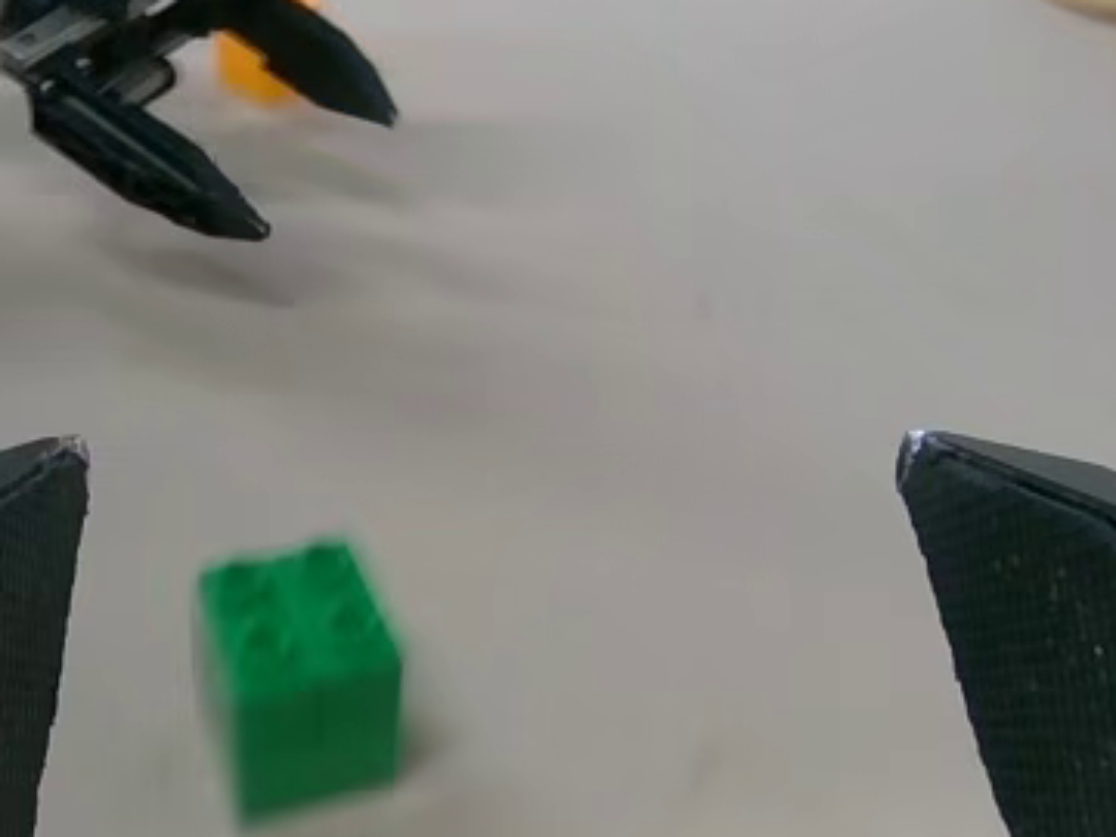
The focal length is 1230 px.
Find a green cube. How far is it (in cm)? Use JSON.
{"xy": [302, 652], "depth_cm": 20.2}
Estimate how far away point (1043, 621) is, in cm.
8.1
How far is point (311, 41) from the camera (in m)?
0.40
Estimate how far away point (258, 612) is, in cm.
20.8
